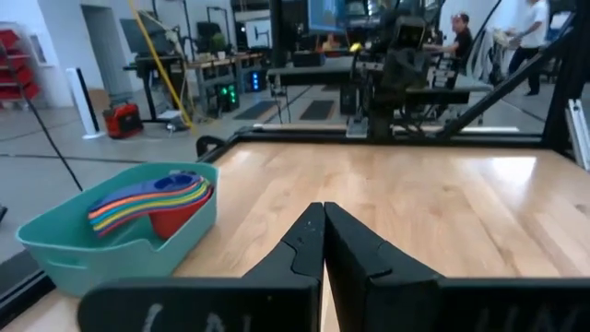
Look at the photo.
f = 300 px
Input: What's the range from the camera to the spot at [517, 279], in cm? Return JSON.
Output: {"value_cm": 3.6}
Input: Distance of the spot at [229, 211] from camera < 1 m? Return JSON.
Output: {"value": true}
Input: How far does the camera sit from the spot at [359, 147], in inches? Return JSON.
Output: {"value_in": 27.9}
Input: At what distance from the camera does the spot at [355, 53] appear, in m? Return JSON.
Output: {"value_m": 0.535}
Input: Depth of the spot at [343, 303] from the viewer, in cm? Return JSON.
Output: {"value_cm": 8.0}
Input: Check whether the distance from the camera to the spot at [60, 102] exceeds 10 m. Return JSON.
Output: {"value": false}
